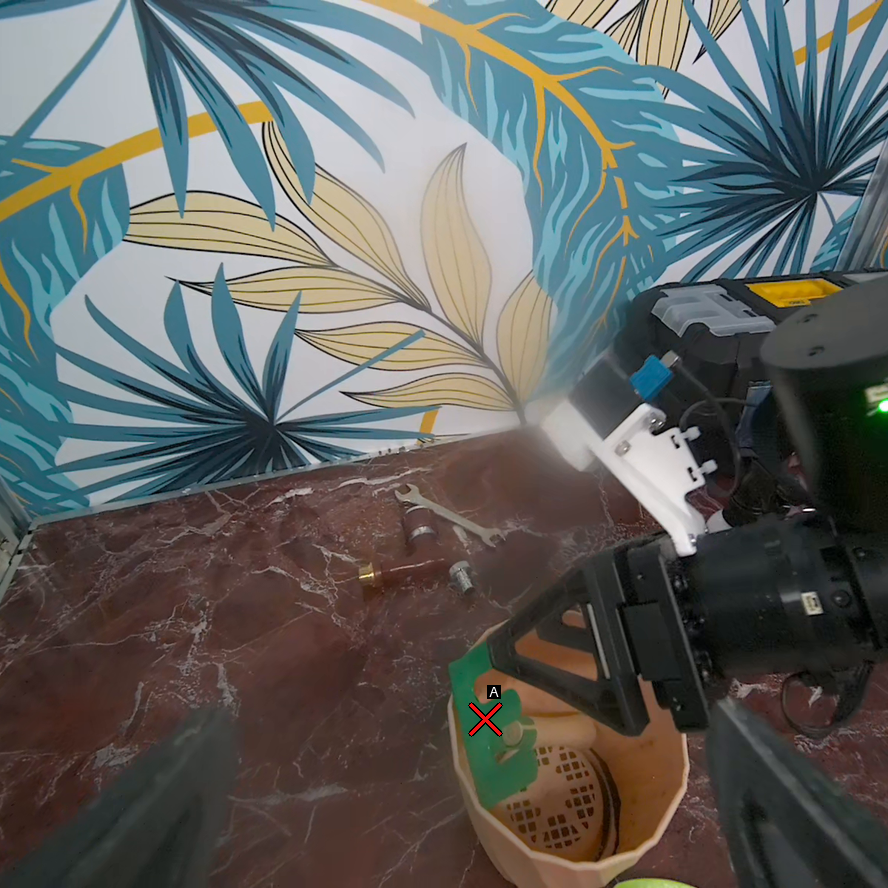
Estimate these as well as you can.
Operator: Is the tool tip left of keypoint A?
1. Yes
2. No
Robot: 1
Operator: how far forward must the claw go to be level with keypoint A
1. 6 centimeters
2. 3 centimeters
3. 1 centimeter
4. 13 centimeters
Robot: 4
